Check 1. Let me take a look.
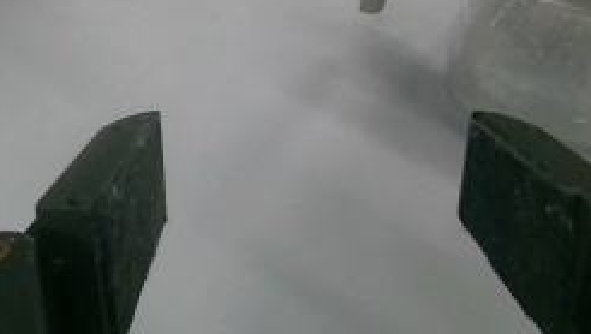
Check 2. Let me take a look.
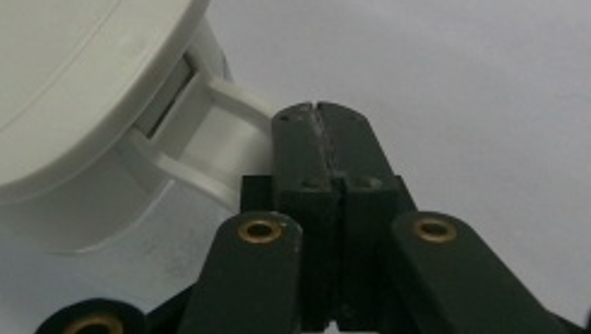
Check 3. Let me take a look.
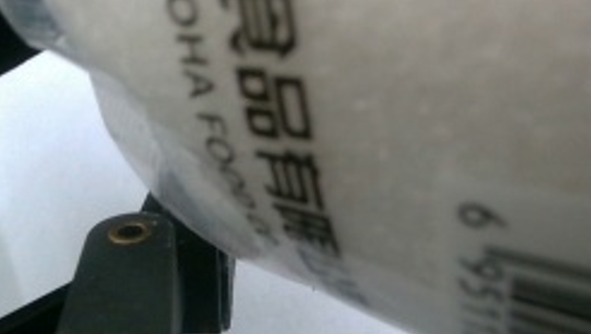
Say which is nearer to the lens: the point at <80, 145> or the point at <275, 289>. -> the point at <275, 289>
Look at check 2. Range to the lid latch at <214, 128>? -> 91 mm
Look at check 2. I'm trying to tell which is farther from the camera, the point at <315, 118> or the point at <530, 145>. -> the point at <530, 145>
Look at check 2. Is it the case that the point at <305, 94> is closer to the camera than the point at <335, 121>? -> no
